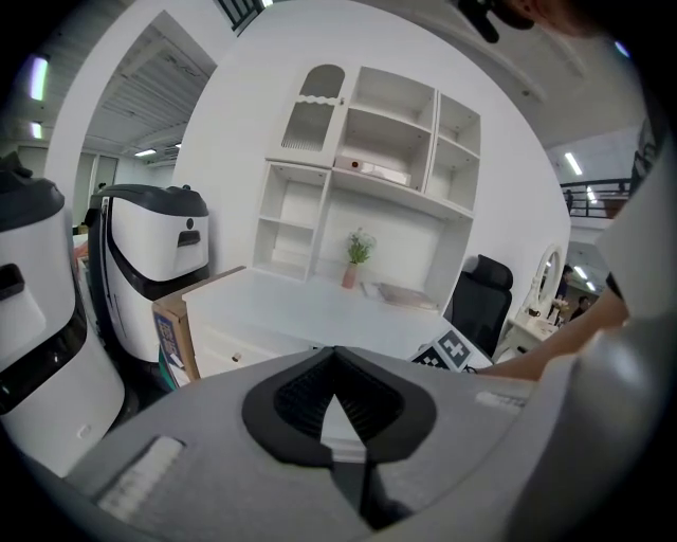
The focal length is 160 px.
> What depth would a depth sensor at the camera report for point column 416, row 328 in cm? Reply in plain English.
I'd estimate 55.4 centimeters.
> Point column 304, row 320 or point column 279, row 255, farther from camera? Reply in plain English.
Point column 279, row 255 is the farther one.
> How far away from the viewer does the black office chair at column 480, row 297 sit in cm? Reply in plain English.
84.7 centimeters from the camera.
> Depth of the plant vase at column 351, row 275 from the viewer in cm? Reply in plain English.
I'd estimate 80.6 centimeters.
> is point column 396, row 196 behind point column 379, row 288 depth-wise
no
> From this vantage point, how far off is point column 248, row 147 in cm? Reply in plain English.
Its depth is about 80.9 centimeters.
